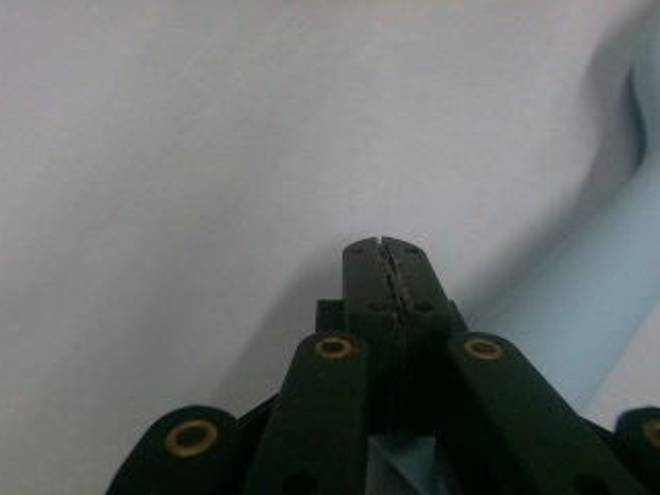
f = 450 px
Compare the spot at <112, 465> with the spot at <392, 141>: which one is closer to the camera?

spot at <112, 465>

Is the spot at <293, 48> at less than 69 millimetres from the camera? (yes/no)

no

I want to know how far the spot at <533, 97> is from the camera. Report lengths in millimeters. Just the number.

133

how about the spot at <145, 190>, is it farther than 50 millimetres from the camera
(yes/no)

yes

Q: distance between the spot at <112, 465> and the spot at <357, 40>? Report lengths in millimeters. Just the number.

132

